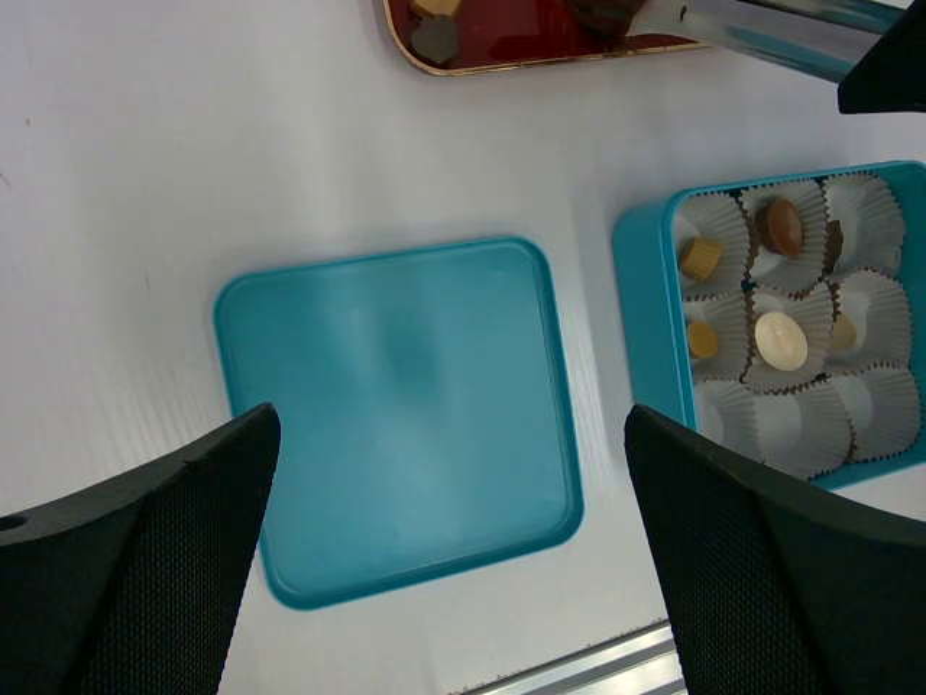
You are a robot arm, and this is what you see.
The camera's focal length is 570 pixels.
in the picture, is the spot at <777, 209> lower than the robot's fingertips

No.

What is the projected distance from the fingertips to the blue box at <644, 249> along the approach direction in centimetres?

The approach depth from the fingertips to the blue box at <644, 249> is about 16.0 cm.

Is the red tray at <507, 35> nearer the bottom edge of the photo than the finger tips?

No.

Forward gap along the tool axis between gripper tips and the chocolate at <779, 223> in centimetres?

The approach depth from the fingertips to the chocolate at <779, 223> is about 20.1 cm.

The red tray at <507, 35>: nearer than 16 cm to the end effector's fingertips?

No.

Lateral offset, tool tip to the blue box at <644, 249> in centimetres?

The lateral shift required before the jaws line up with the blue box at <644, 249> is 10.4 cm to the right.

